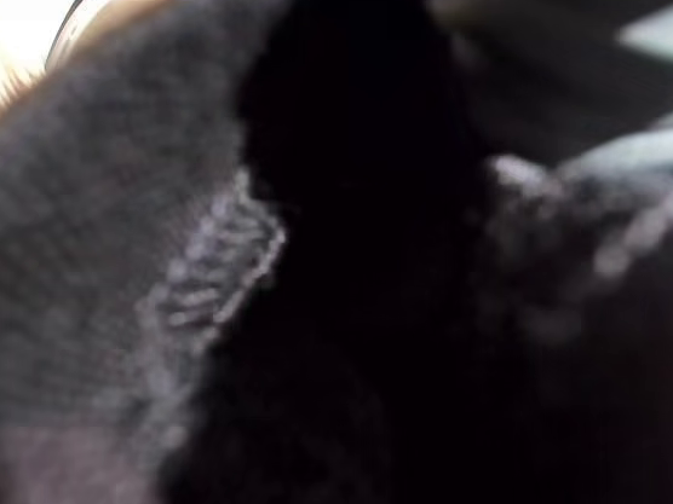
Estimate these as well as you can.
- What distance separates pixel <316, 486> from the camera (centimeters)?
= 7.3
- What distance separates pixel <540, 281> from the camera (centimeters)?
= 7.3
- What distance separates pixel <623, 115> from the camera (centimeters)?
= 6.8
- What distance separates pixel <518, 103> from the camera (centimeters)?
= 7.3
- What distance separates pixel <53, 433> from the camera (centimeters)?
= 6.0
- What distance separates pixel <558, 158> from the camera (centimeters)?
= 7.7
